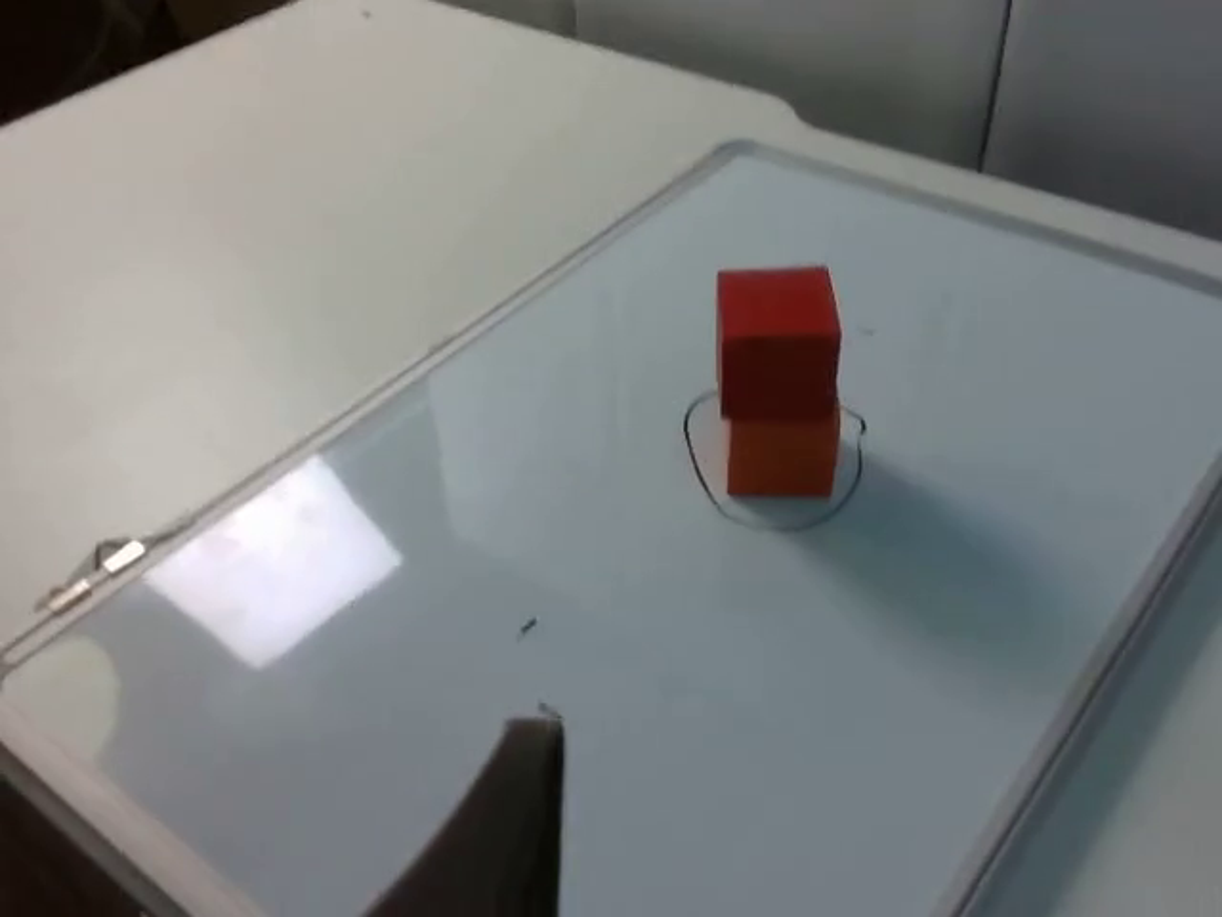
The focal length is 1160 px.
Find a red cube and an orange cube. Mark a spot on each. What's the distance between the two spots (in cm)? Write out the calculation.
Red cube: at (778, 323), depth ≈ 48.4 cm
Orange cube: at (778, 459), depth ≈ 52.7 cm
Difference across the image ≈ 5.6 cm
Depth difference = 52.7 - 48.4 = 4.3 cm
Total distance = √(difference across the image² + depth difference²) = √(5.6² + 4.3²) = 7.1 cm
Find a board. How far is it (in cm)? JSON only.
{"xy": [816, 717], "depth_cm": 45.9}
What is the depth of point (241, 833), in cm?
43.5
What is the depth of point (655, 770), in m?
0.445
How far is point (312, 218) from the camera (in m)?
0.775
